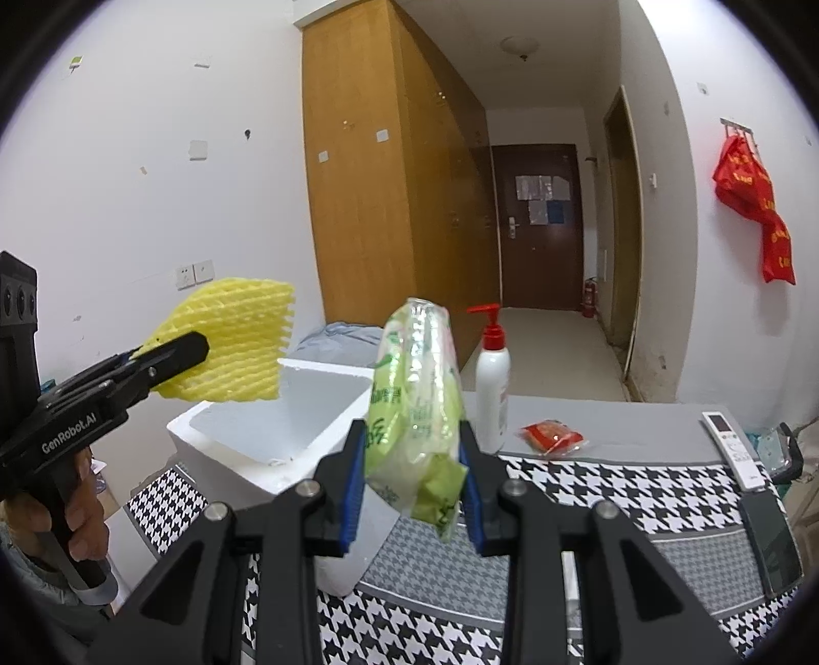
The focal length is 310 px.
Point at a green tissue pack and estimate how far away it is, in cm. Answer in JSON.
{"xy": [415, 409], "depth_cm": 10.2}
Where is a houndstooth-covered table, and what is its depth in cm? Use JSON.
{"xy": [589, 491], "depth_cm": 30.5}
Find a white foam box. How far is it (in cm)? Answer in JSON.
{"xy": [287, 435], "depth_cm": 36.9}
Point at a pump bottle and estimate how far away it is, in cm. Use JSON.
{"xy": [493, 381], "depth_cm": 36.1}
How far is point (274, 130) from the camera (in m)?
1.20
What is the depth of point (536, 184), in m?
3.12
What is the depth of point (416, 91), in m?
1.30
